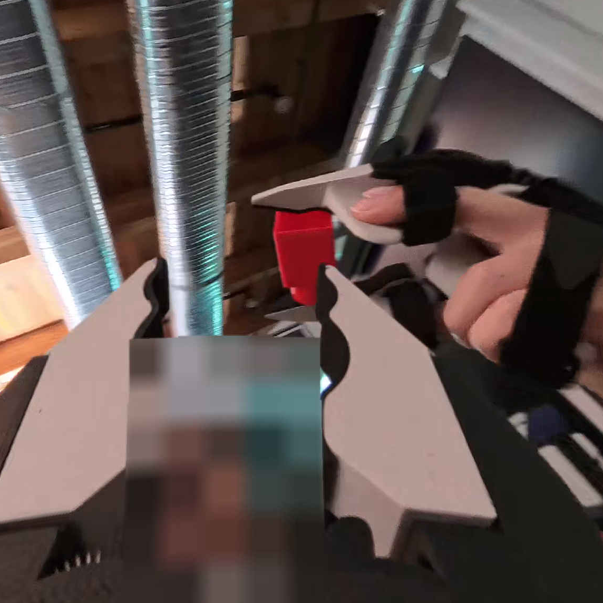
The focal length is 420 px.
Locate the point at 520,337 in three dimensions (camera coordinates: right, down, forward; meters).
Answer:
(0.083, 0.013, 0.177)

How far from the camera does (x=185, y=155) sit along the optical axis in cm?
218.8

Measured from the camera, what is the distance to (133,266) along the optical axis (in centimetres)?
370.2

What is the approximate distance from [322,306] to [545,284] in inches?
4.07

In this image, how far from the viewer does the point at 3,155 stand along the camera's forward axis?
1730 millimetres

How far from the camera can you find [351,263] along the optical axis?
2288 millimetres

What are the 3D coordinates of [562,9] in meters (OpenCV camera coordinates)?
(1.377, -1.586, 2.471)

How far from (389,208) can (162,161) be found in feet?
7.454

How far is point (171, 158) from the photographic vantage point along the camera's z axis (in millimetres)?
2178

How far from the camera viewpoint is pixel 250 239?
439.8 cm

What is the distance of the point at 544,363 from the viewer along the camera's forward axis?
175 millimetres

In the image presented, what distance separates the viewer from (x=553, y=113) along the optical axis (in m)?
1.268

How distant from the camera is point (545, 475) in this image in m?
0.073

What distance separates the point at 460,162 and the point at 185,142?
2165mm

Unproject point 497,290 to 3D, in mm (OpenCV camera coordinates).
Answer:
(82, -5, 194)
